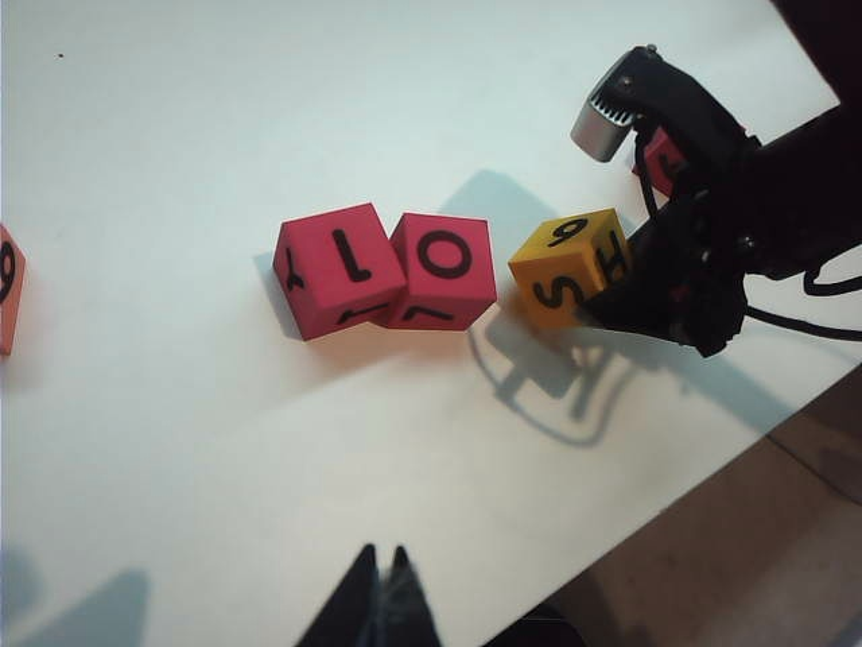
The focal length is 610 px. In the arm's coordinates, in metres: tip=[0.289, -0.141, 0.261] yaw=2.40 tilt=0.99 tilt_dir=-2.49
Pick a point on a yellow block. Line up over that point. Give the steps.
Yellow block: pixel (573, 256)
Spot straight below the gripper: (290, 608)
Offset right in the picture ~ 0.119 m
Offset up in the picture ~ 0.172 m
Picture right, in the arm's axes = (cos(yaw), sin(yaw)) = (cos(2.40), sin(2.40)) = (-0.737, 0.675)
Picture up, in the arm's axes = (-sin(yaw), cos(yaw)) = (-0.675, -0.737)
Move = offset right * picture right + offset up * picture up = 0.119 * (-0.737, 0.675) + 0.172 * (-0.675, -0.737) = (-0.204, -0.046) m
New position = tip + move = (0.289, -0.141) + (-0.204, -0.046) = (0.085, -0.187) m
Distance to move = sqrt((-0.204)**2 + (-0.046)**2) = 0.209 m
Lined up before the move (within 0.02 m)? 0.209 >= 0.02, so no
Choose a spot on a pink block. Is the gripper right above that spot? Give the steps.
Pink block: pixel (337, 266)
Spot straight below the gripper: (290, 608)
Offset right in the picture ~ -0.003 m
Offset up in the picture ~ 0.149 m
Picture right, in the arm's axes = (cos(yaw), sin(yaw)) = (cos(2.40), sin(2.40)) = (-0.737, 0.675)
Picture up, in the arm's axes = (-sin(yaw), cos(yaw)) = (-0.675, -0.737)
Move = offset right * picture right + offset up * picture up = -0.003 * (-0.737, 0.675) + 0.149 * (-0.675, -0.737) = (-0.098, -0.112) m
New position = tip + move = (0.289, -0.141) + (-0.098, -0.112) = (0.191, -0.253) m
Distance to move = sqrt((-0.098)**2 + (-0.112)**2) = 0.149 m
Lined up (within 0.02 m)? 0.149 >= 0.02, so no
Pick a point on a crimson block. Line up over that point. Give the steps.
Crimson block: pixel (14, 262)
Spot straight below the gripper: (290, 608)
Offset right in the picture ~ -0.150 m
Offset up in the picture ~ 0.143 m
Picture right, in the arm's axes = (cos(yaw), sin(yaw)) = (cos(2.40), sin(2.40)) = (-0.737, 0.675)
Picture up, in the arm's axes = (-sin(yaw), cos(yaw)) = (-0.675, -0.737)
Move = offset right * picture right + offset up * picture up = -0.150 * (-0.737, 0.675) + 0.143 * (-0.675, -0.737) = (0.014, -0.207) m
New position = tip + move = (0.289, -0.141) + (0.014, -0.207) = (0.303, -0.348) m
Distance to move = sqrt(0.014**2 + (-0.207)**2) = 0.207 m
Lined up before the move (within 0.02 m)? 0.207 >= 0.02, so no
